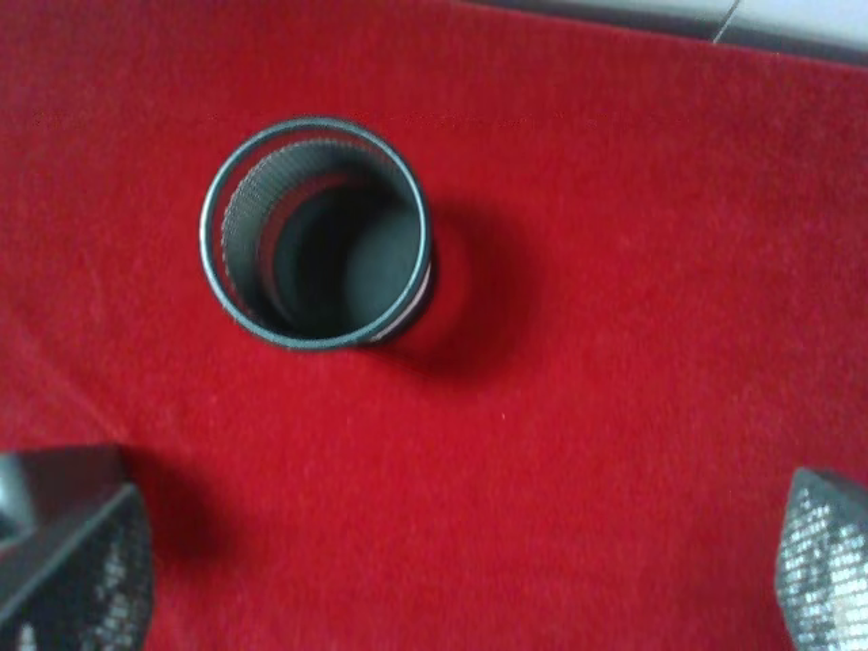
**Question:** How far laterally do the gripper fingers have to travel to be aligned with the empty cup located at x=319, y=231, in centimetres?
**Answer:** 5.9 cm to the left.

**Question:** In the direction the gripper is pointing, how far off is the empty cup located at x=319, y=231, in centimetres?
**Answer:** 29.3 cm.

